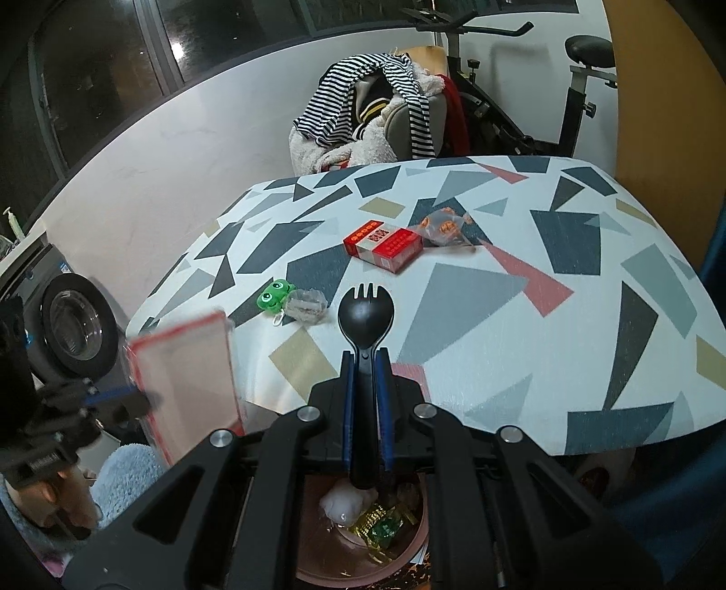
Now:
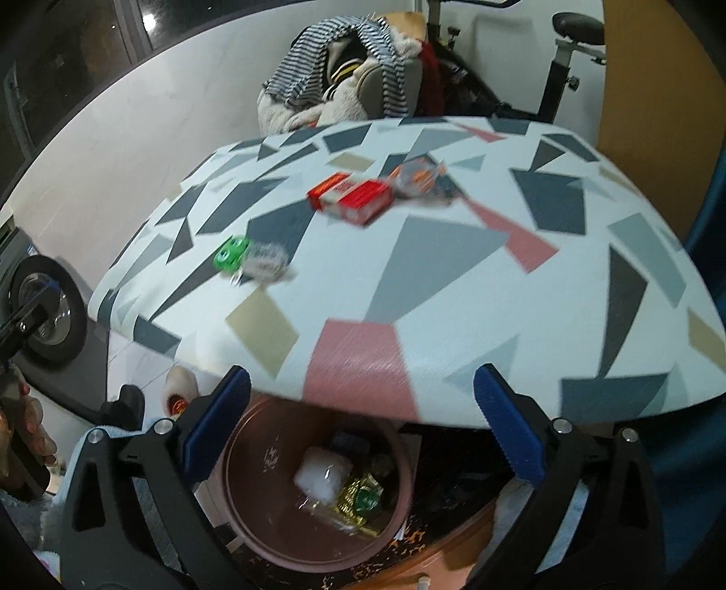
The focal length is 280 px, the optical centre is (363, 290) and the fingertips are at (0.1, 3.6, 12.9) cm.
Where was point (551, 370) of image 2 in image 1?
[559, 405]
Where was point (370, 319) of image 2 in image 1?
[401, 361]
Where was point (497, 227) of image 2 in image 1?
[517, 272]
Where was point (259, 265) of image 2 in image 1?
[301, 309]
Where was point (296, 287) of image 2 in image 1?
[335, 330]
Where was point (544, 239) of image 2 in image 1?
[560, 282]
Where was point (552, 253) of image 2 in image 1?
[567, 295]
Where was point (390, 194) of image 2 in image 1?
[420, 243]
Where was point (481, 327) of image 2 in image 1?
[499, 367]
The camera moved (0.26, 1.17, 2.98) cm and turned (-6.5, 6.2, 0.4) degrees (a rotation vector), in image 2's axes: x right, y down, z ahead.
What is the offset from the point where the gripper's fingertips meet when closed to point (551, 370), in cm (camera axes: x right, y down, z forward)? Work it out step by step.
In image 1: (559, 405)
Lens distortion: too large to triangulate
Depth by eye ≈ 15.5 cm
Right of the camera ≈ 12.9 cm
Down from the camera ≈ 5.5 cm
From the fingertips = (right, down, depth) - fingertips = (12.9, 5.5, 15.5) - (0.1, 3.6, 12.9) = (12.8, 1.9, 2.6) cm
Between the fingers? no
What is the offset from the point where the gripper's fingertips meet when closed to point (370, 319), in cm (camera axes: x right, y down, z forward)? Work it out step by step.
In image 1: (401, 361)
Lens distortion: small
With the camera's turn undone = (401, 361) rotated by (6.5, -6.2, -0.4) degrees = (370, 327)
Disparity in y = 327 - 319 = 8 px, too small to triangulate
Depth by eye ≈ 21.4 cm
Right of the camera = (x - centre x) × depth / focal length = (370 - 363) × 21.4 / 280 = 0.5 cm
Down from the camera = (y - centre y) × depth / focal length = (319 - 290) × 21.4 / 280 = 2.2 cm
From the fingertips = (right, down, depth) - fingertips = (0.5, 2.2, 21.4) - (0.1, 3.6, 12.9) = (0.4, -1.4, 8.5) cm
Between the fingers? no
